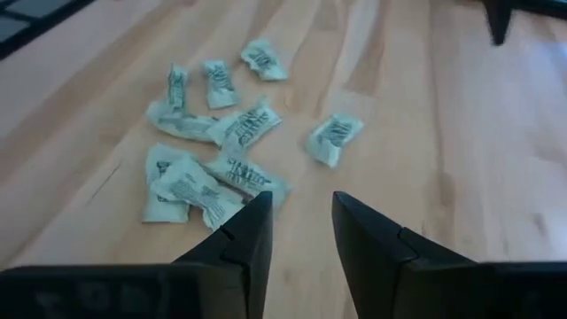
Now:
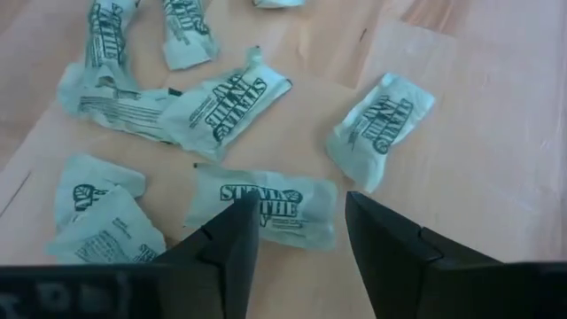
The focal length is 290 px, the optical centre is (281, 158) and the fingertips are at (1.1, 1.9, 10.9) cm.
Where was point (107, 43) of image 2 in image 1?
[178, 91]
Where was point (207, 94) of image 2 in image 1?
[235, 119]
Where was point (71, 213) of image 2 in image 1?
[157, 174]
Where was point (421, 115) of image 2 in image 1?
[357, 131]
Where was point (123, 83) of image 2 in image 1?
[185, 112]
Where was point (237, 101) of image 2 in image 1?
[253, 124]
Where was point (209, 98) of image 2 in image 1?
[236, 121]
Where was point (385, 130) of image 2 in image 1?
[338, 136]
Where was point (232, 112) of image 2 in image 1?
[250, 129]
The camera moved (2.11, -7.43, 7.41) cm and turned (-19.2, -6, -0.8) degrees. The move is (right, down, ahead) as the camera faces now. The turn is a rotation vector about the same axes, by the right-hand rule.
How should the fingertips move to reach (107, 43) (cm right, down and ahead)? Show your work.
Same point in image 1: (178, 91)
Lens distortion: small
Without the rotation = (178, 91) rotated by (19.2, 6, 0.8) degrees = (201, -22)
Parallax in x = 201 - 107 = 94 px
Pixels from centre = 201 - 281 = -80 px
Depth = (focal length · move right - pixels from centre · move ahead) / parallax = (290 · 2.11 - (-80) · 7.41) / 94 = (611.9 - (-592.8)) / 94 = 1204.7 / 94 = 12.8 cm
Right of the camera = (x - centre x) · depth / focal length = (107 - 281) · 12.8 / 290 = -7.7 cm
Down from the camera = (y - centre y) · depth / focal length = (43 - 158) · 12.8 / 290 = -5.1 cm
Offset = (right, down, depth) - fingertips = (-7.7, -5.1, 12.8) - (1.1, 1.9, 10.9) = (-8.8, -7.0, 1.9) cm
Is that point where the fingertips would close? no
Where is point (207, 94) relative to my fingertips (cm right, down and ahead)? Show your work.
Same point in image 1: (235, 119)
Lens distortion: small
Without the rotation = (235, 119) rotated by (19.2, 6, 0.8) degrees = (264, 12)
Parallax in y = 12 - 94 = -82 px
Pixels from centre = 12 - 158 = -146 px
Depth = (focal length · move down - pixels from centre · move ahead) / parallax = (290 · (-7.43) - (-146) · 7.41) / (-82) = (-2154.7 - (-1081.86)) / (-82) = -1072.84 / (-82) = 13.1 cm
Right of the camera = (x - centre x) · depth / focal length = (207 - 281) · 13.1 / 290 = -3.3 cm
Down from the camera = (y - centre y) · depth / focal length = (94 - 158) · 13.1 / 290 = -2.9 cm
Offset = (right, down, depth) - fingertips = (-3.3, -2.9, 13.1) - (1.1, 1.9, 10.9) = (-4.4, -4.8, 2.2) cm
Is that point where the fingertips would close? no
